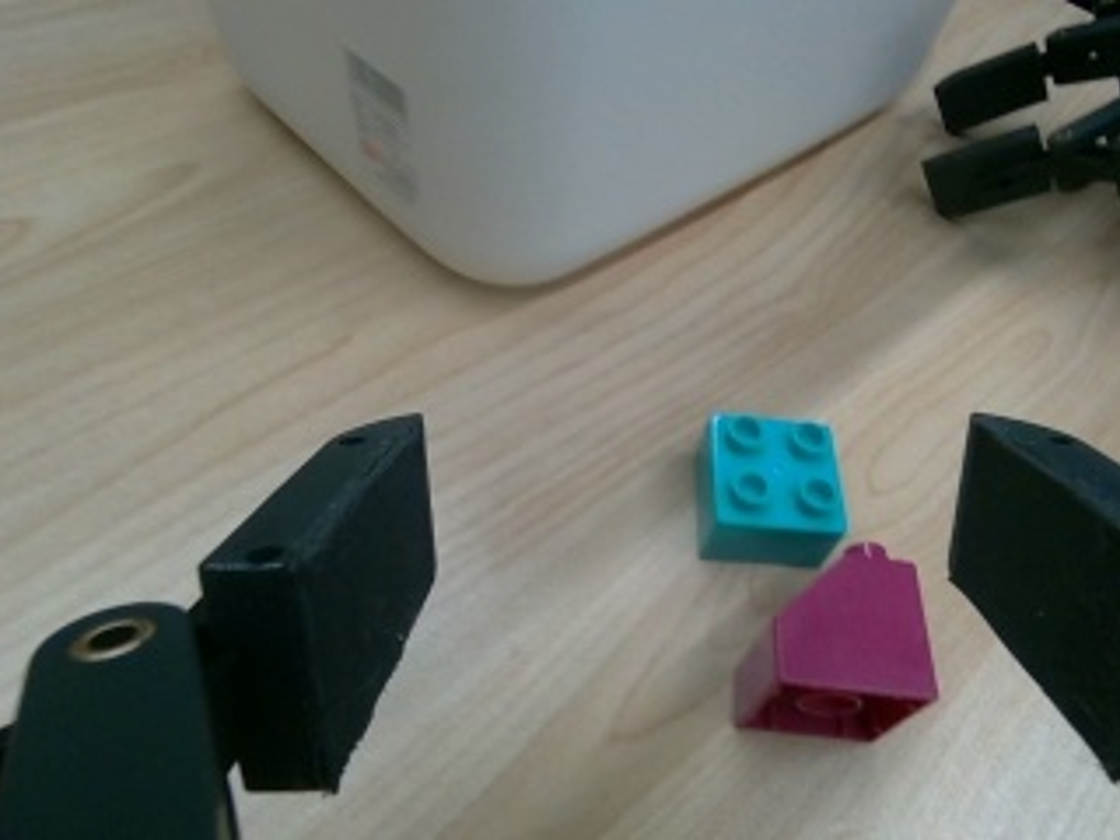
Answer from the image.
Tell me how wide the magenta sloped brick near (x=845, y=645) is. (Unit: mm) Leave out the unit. 33
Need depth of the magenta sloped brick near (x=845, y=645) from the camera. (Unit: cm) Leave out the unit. 14.5
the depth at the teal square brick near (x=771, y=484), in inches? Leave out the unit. 6.9
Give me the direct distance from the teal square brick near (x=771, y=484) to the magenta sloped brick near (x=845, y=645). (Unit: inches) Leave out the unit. 1.7
